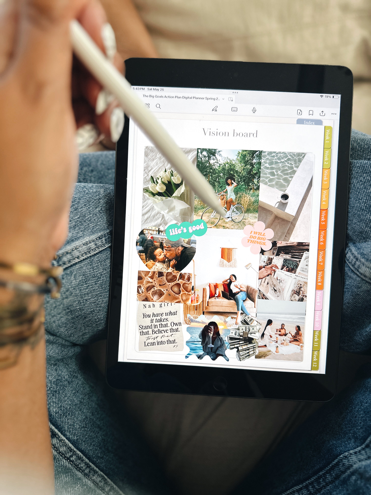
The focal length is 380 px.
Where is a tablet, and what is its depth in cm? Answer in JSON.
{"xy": [242, 256], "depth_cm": 30.2}
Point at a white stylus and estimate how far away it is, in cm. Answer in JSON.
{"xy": [140, 114], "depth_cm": 18.4}
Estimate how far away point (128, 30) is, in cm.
42.0
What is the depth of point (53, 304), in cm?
32.6
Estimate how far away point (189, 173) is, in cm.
19.3
